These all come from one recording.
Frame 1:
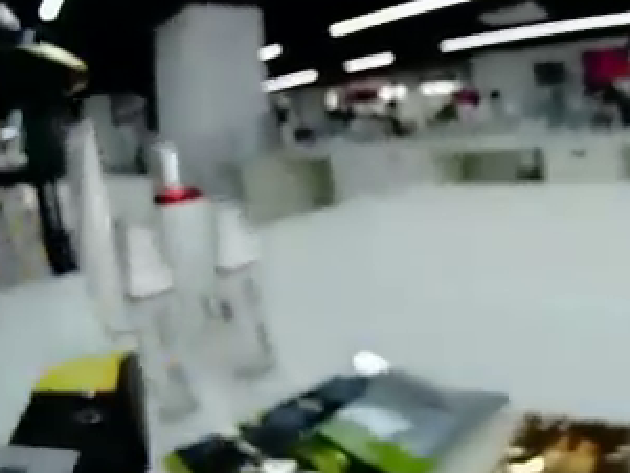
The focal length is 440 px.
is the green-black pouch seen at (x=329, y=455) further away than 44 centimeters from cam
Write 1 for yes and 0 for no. 0
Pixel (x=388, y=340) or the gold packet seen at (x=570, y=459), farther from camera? Pixel (x=388, y=340), it's more distant.
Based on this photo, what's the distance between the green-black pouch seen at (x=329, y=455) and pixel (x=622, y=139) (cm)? Best guess: 219.7 centimeters.
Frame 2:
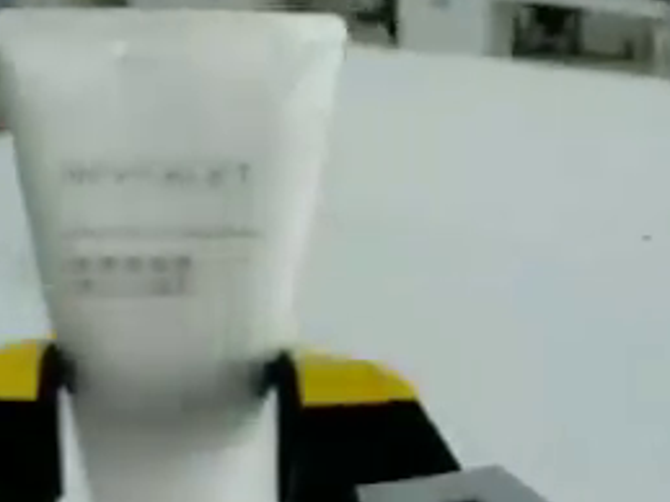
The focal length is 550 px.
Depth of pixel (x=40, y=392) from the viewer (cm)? Estimated at 8.7 centimeters.
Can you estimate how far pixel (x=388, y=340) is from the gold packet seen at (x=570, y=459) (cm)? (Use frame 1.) I'd say 18.2 centimeters.
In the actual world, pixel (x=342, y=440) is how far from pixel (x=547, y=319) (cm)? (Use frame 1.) approx 19.1 centimeters
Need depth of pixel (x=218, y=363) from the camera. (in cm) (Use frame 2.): Pixel (x=218, y=363) sits about 10.9 centimeters away.
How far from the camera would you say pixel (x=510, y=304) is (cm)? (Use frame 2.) The depth is 35.5 centimeters.
